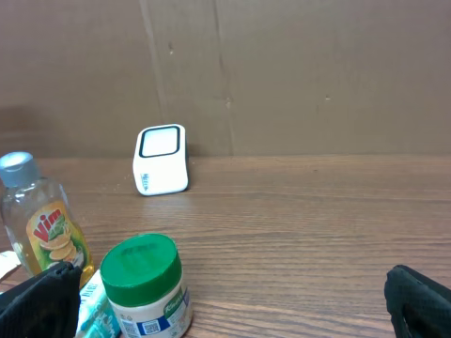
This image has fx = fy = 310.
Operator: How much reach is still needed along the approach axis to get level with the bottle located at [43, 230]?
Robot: approx. 17.8 cm
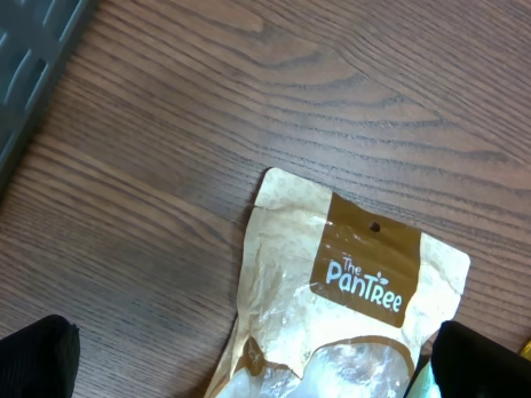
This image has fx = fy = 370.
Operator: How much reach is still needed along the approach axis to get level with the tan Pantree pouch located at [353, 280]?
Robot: approx. 10.3 cm
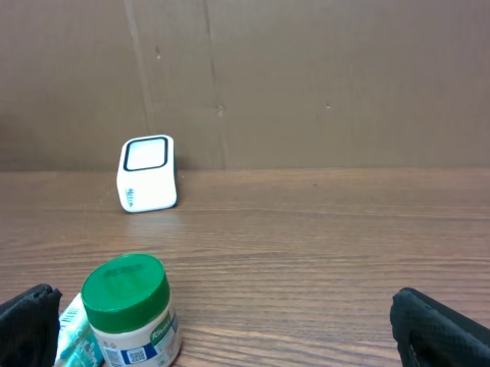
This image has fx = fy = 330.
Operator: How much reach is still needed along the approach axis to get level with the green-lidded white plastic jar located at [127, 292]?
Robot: approx. 12.1 cm
